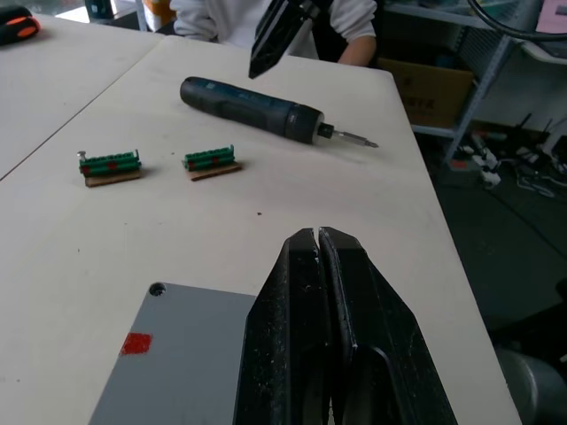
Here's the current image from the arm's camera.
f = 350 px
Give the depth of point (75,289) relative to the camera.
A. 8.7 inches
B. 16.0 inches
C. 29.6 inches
A
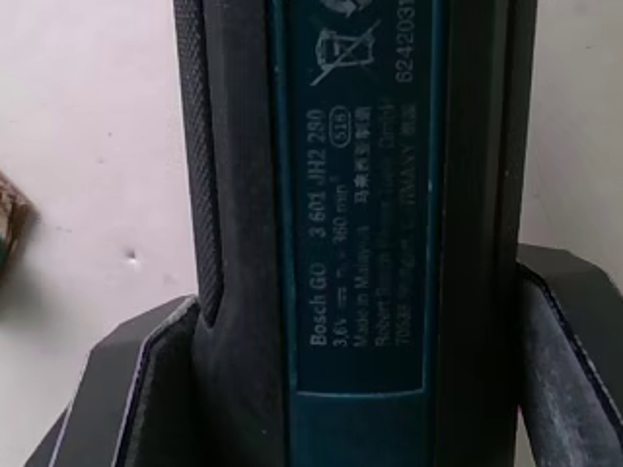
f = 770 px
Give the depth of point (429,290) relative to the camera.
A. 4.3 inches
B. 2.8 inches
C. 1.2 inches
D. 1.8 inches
B
